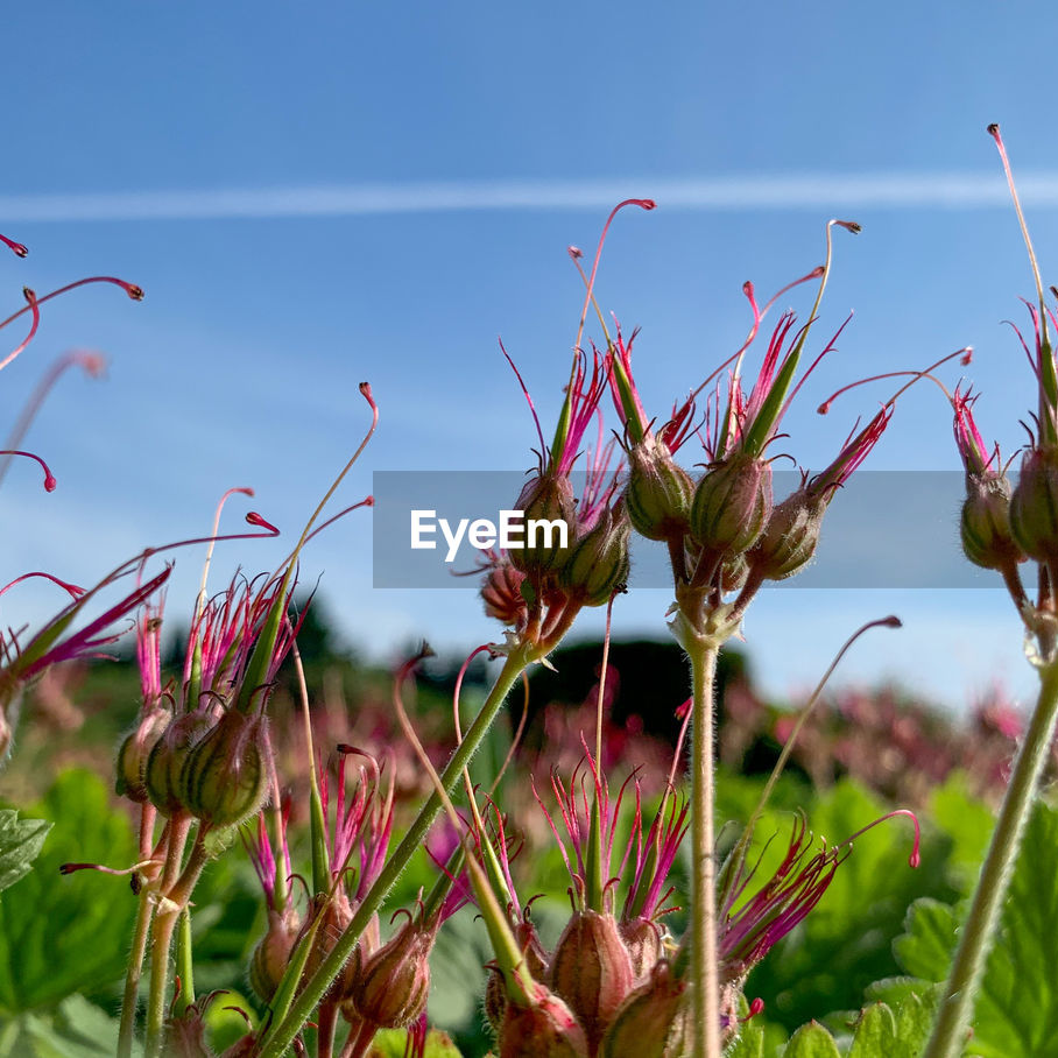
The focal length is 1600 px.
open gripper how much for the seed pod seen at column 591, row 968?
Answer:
~0.7 centimeters
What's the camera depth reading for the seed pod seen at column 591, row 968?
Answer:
~13.3 centimeters
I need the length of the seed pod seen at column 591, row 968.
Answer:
~1.1 centimeters
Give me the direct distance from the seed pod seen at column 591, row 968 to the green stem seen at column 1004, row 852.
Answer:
~3.5 centimeters
